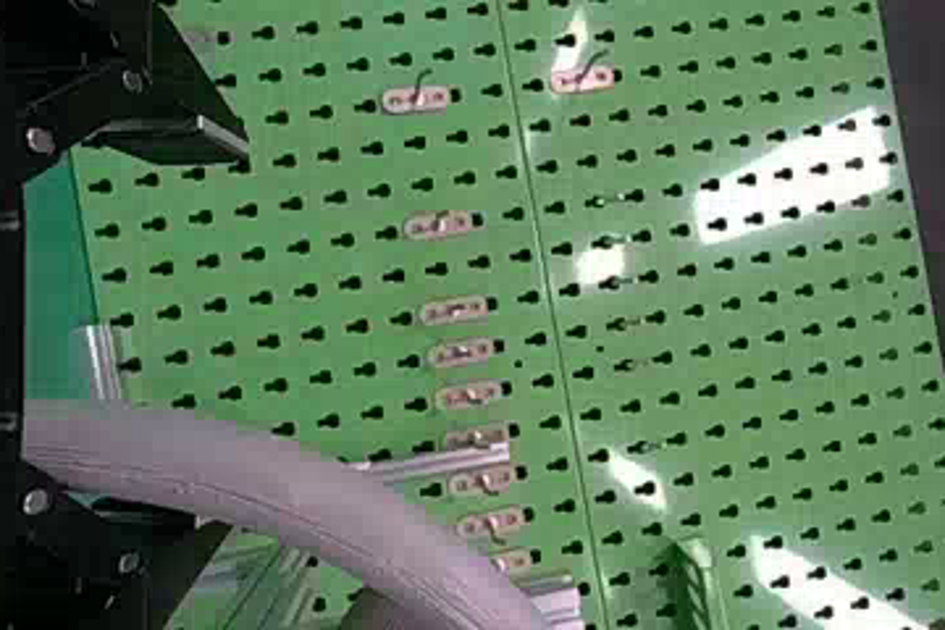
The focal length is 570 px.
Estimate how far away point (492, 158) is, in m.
0.672
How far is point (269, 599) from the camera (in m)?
0.327
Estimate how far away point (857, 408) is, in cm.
71.8
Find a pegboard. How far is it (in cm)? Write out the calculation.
Position in the image: (689, 261)
Edge pixels: (103, 315), (930, 315)
Size in the image = 930 − 103 = 827 px
True size ≈ 100.4 cm
Distance = focal length × true size / size in the image = 570 × 100.4 / 827 = 69.2 cm
